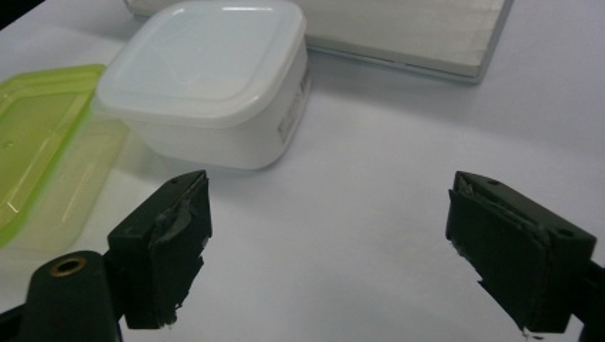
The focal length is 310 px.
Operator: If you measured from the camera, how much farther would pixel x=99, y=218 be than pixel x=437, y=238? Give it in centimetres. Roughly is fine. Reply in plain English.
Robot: 5cm farther.
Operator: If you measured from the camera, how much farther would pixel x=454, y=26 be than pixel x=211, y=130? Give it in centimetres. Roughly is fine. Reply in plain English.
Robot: 7cm farther.
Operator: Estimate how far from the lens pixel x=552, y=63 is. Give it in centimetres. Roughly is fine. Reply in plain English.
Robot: Pixel x=552, y=63 sits about 22cm away.
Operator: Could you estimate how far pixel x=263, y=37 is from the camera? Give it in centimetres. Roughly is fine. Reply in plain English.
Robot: I'd say 20cm.
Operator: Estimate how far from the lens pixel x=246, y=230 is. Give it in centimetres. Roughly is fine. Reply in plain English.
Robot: Approximately 20cm.
